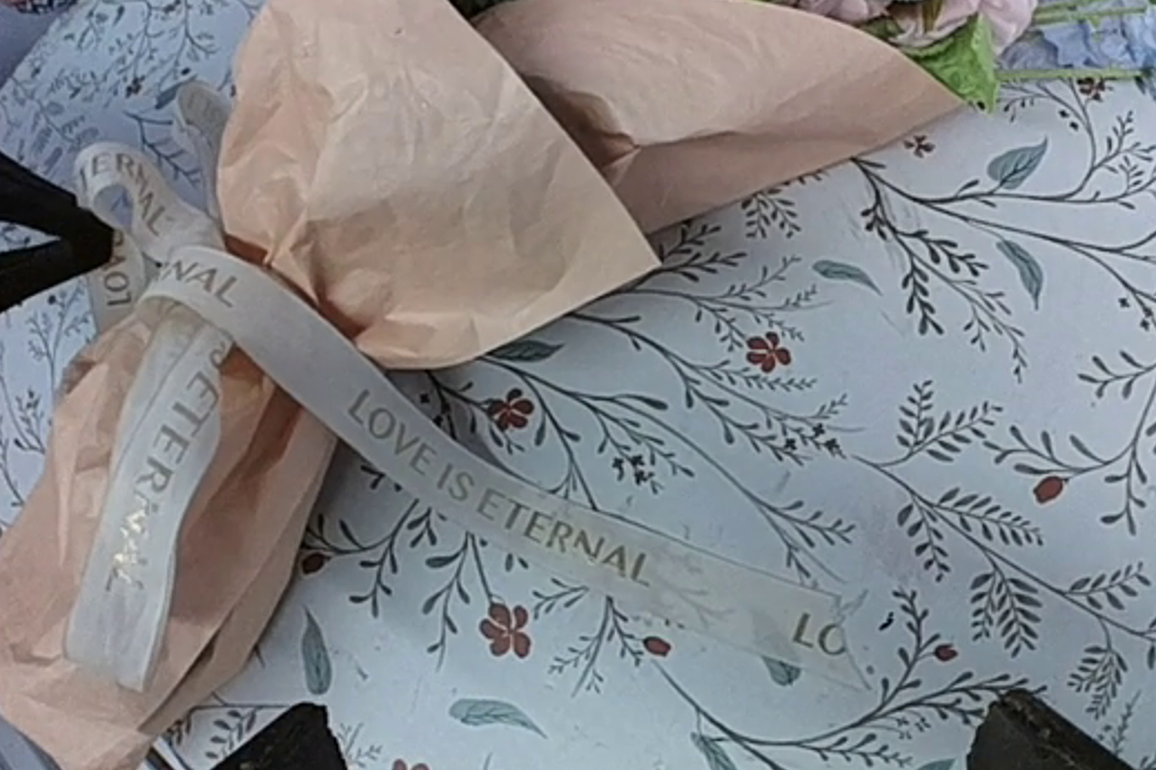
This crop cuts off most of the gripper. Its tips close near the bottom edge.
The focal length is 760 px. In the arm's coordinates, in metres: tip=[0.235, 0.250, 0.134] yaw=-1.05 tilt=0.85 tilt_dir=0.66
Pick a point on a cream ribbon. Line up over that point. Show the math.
Cream ribbon: pixel (208, 301)
Spot straight below the gripper: (728, 702)
Gap right in the image ≈ -0.127 m
Gap up in the image ≈ 0.100 m
Image right, in the arm's axes = (cos(yaw), sin(yaw)) = (cos(-1.05), sin(-1.05)) = (0.498, -0.867)
Image up, in the arm's axes = (-sin(yaw), cos(yaw)) = (0.867, 0.498)
Move = gap right × image right + gap up × image up = -0.127 × (0.498, -0.867) + 0.100 × (0.867, 0.498) = (0.023, 0.160) m
Goal = tip + move = (0.235, 0.250) + (0.023, 0.160) = (0.258, 0.410) m
Distance to move = √(0.023² + 0.160²) = 0.162 m
Lined up before the move (within 0.02 m)? 0.162 ≥ 0.02, so no
